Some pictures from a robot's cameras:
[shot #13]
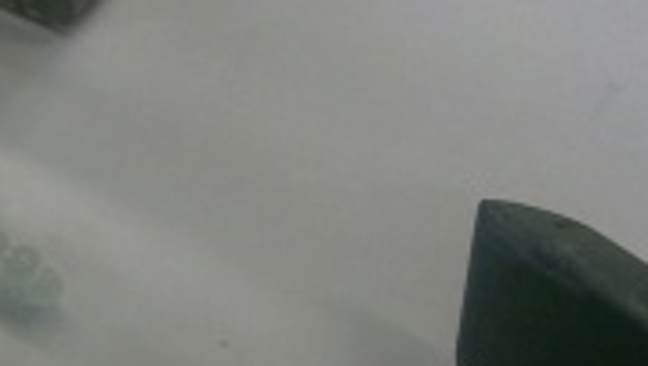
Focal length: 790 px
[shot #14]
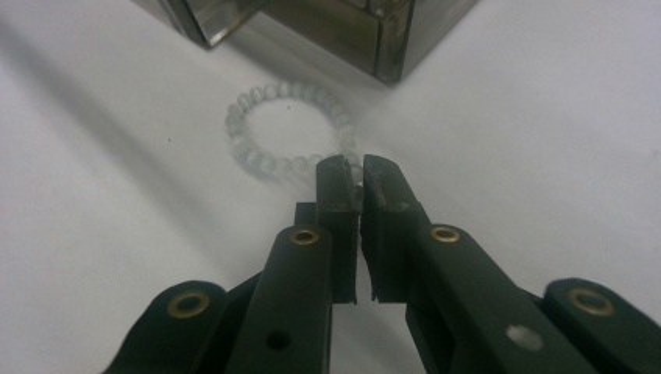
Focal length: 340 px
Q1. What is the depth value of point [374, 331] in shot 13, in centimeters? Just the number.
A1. 12.4

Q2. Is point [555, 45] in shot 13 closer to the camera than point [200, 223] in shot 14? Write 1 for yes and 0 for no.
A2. 0

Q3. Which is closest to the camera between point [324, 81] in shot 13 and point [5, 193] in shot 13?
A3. point [5, 193] in shot 13

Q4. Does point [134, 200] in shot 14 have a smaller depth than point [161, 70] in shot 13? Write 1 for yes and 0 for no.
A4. 1

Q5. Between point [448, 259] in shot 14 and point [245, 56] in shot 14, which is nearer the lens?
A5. point [448, 259] in shot 14

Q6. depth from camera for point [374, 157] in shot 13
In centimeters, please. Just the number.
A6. 14.1

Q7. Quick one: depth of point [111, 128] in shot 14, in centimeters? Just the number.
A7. 13.8

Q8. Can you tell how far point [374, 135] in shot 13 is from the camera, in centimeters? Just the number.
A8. 14.3

